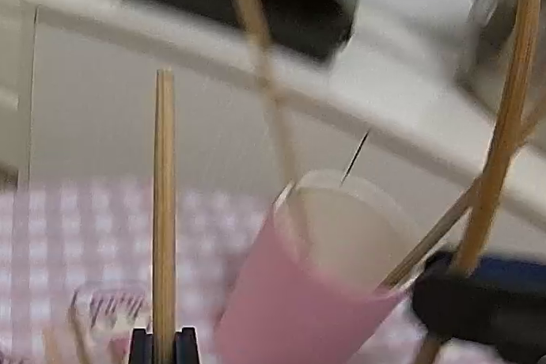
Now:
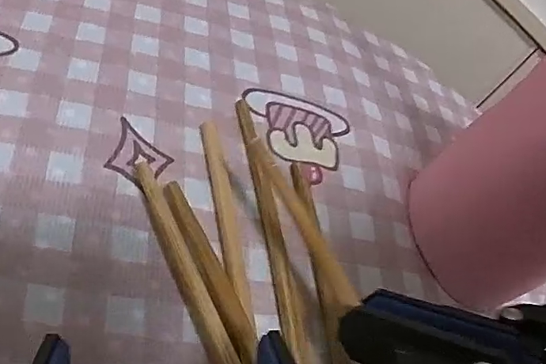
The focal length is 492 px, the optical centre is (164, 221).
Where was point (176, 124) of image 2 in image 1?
[27, 333]
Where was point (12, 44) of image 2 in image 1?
out of view
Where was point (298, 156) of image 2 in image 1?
[116, 333]
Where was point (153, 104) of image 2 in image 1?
[10, 323]
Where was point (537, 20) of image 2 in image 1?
[357, 112]
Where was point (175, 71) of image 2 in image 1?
[23, 293]
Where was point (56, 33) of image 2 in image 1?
out of view
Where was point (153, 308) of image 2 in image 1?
out of view
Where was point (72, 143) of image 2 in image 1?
out of view
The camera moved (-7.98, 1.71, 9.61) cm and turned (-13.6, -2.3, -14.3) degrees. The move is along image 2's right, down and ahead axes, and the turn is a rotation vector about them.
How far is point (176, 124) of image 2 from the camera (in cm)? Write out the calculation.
Match in image 1: (27, 333)
Lens distortion: too large to triangulate
Depth by eye ≈ 18.8 cm
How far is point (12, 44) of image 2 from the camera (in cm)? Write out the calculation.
Match in image 1: out of view, so can't triangulate
Depth by eye ≈ 18.3 cm
